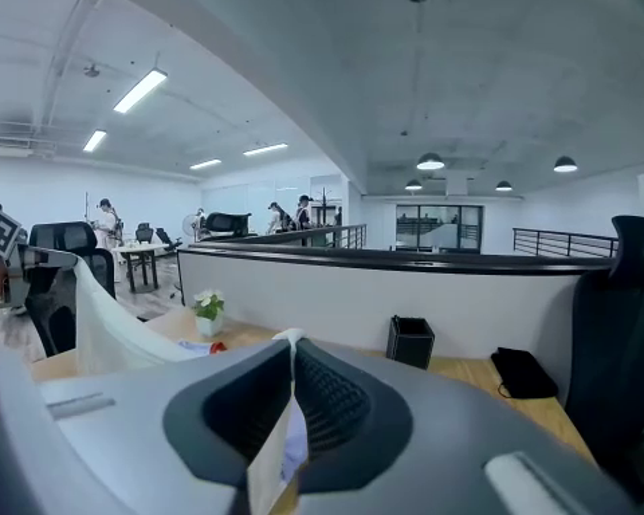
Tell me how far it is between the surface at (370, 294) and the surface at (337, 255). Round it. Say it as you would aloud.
fifteen centimetres

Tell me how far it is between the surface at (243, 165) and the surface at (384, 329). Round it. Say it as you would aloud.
five hundred ninety-three centimetres

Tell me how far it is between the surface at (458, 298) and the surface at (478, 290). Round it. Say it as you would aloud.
five centimetres

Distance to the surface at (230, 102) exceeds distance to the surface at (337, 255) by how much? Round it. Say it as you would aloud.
two hundred forty-five centimetres

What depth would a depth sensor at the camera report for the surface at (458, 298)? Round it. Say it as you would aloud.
forty-six centimetres

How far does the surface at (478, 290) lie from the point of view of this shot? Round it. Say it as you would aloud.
forty-five centimetres

